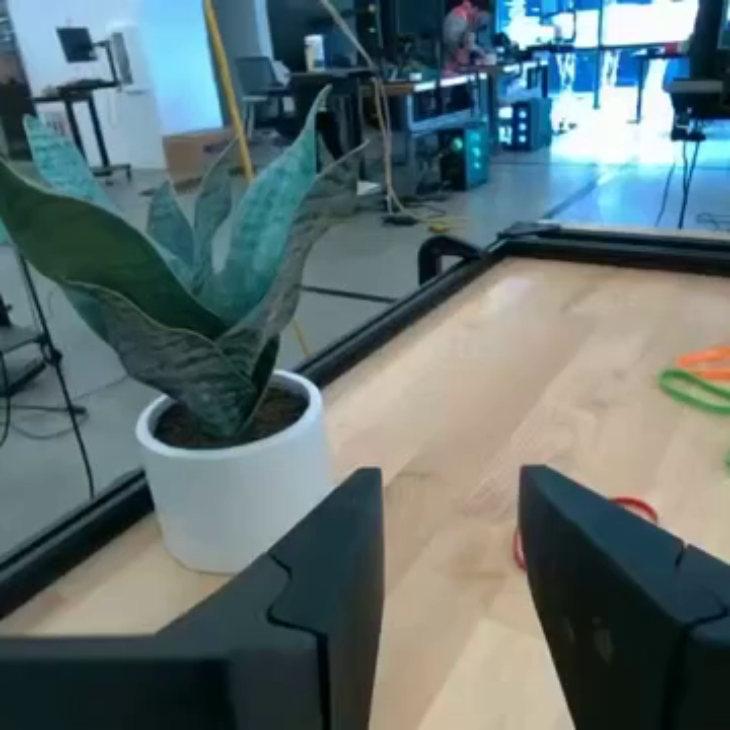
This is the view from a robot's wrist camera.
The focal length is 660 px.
Robot, how far are your fingertips from the potted plant, in m?
0.202 meters
